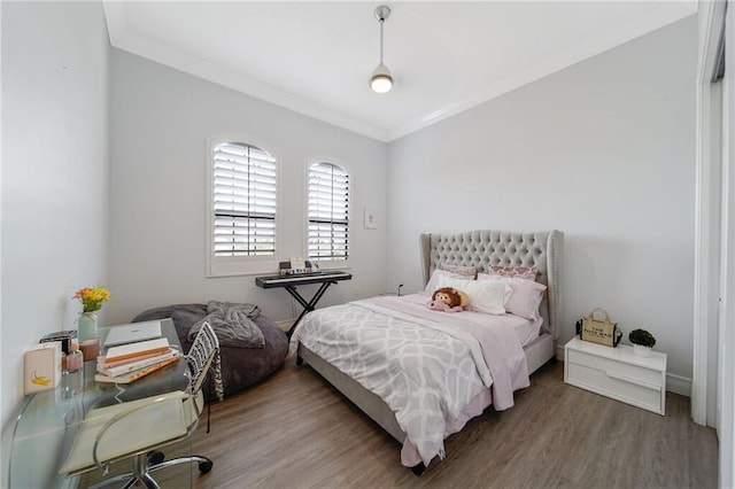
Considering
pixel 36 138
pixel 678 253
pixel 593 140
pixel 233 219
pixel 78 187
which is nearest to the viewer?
pixel 36 138

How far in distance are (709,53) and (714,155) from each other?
66cm

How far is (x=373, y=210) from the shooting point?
4969 mm

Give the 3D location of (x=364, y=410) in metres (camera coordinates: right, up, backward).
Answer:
(-0.02, -1.22, -1.99)

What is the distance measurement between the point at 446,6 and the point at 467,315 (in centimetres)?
277

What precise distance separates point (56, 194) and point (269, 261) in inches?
98.5

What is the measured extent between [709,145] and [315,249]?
405cm

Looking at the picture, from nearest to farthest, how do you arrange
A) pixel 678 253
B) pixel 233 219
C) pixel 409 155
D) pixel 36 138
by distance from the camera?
pixel 36 138
pixel 678 253
pixel 233 219
pixel 409 155

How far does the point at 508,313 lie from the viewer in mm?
2715

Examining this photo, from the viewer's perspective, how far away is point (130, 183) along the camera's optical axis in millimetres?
2816

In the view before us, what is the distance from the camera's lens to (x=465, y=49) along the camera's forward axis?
2.85 metres

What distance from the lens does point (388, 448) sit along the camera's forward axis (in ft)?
5.73

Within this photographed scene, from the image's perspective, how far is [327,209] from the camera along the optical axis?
4363 millimetres

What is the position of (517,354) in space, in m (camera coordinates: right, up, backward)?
(1.24, -0.91, -2.24)

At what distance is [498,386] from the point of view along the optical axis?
6.47 feet

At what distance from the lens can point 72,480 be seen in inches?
47.5

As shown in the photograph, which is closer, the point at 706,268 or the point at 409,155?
the point at 706,268

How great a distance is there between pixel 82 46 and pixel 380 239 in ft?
13.5

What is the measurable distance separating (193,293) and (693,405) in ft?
15.1

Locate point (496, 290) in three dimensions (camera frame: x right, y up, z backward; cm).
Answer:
(133, -48, -278)

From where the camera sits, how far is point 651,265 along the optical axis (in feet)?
7.97

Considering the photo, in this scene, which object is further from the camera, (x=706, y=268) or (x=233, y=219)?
(x=233, y=219)

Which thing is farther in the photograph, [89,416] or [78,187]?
[78,187]
